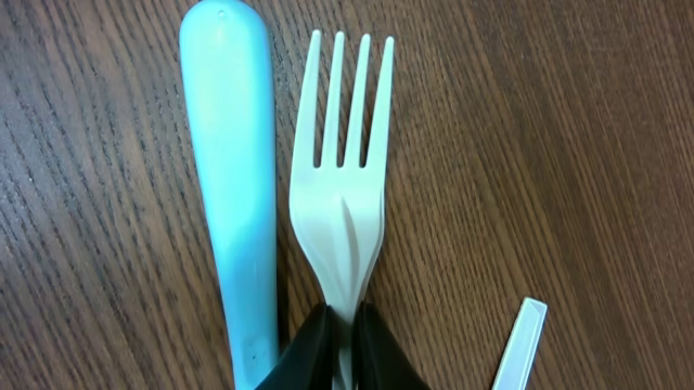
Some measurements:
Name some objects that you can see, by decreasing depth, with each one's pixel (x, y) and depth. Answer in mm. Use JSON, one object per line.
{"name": "white plastic utensil handle", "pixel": [513, 373], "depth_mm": 110}
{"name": "light blue utensil handle", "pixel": [225, 49], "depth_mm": 81}

